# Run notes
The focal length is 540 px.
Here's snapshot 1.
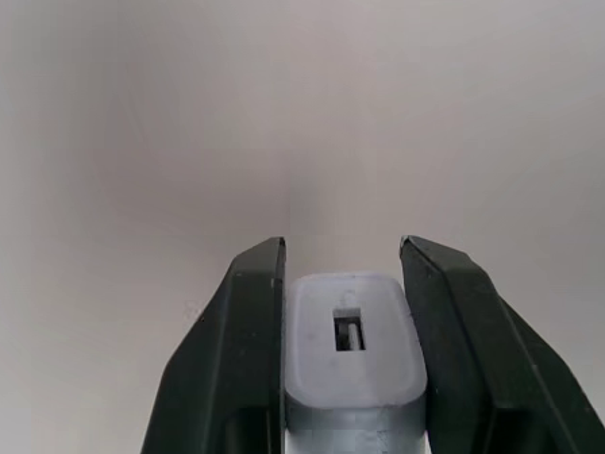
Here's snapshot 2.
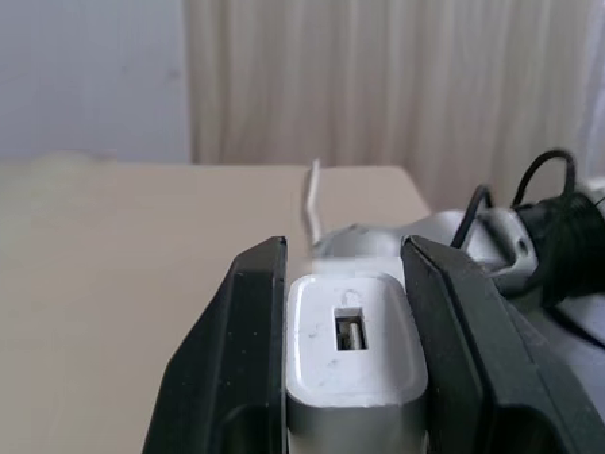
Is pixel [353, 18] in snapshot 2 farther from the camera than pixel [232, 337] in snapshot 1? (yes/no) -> Yes
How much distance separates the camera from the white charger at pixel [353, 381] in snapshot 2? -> 3.0 inches
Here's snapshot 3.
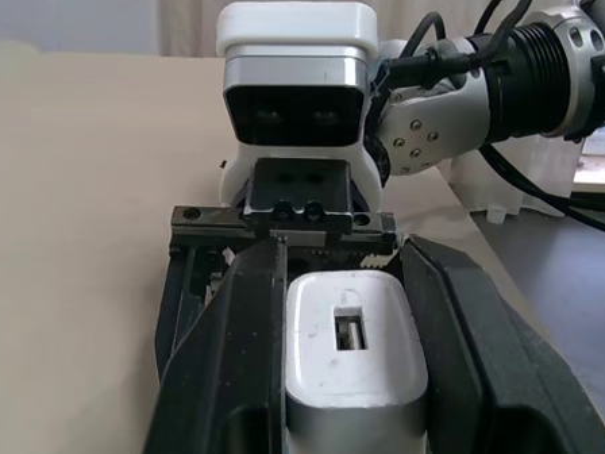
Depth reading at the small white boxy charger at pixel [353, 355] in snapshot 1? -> 3.1 inches
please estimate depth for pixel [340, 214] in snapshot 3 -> 7.2 inches
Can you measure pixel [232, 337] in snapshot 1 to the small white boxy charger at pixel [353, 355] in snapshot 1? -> 0.8 inches
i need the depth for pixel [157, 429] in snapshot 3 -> 2.4 inches
